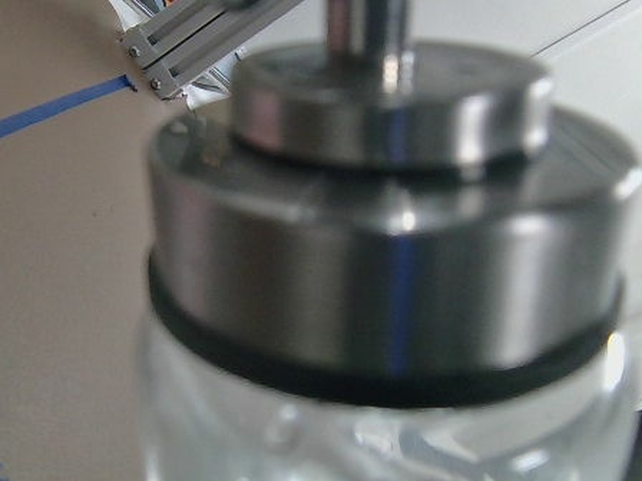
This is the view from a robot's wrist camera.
**Question:** distance from camera to the spot at pixel <135, 92>?
(A) 177.3 cm
(B) 99.5 cm
(C) 55.9 cm
(D) 315.9 cm
**Answer:** C

**Question:** Looking at this photo, is the spot at pixel <96, 447> or the spot at pixel <58, 159> farther from where the picture was taken?
(A) the spot at pixel <58, 159>
(B) the spot at pixel <96, 447>
**Answer:** A

**Question:** For this image, determine the depth of the spot at pixel <46, 202>.
(A) 39.2 cm
(B) 56.6 cm
**Answer:** A

**Question:** the depth at the spot at pixel <82, 47>?
(A) 51.9 cm
(B) 35.4 cm
**Answer:** A

**Question:** Compute the depth of the spot at pixel <29, 461> in camera coordinates.
(A) 29.5 cm
(B) 60.0 cm
**Answer:** A

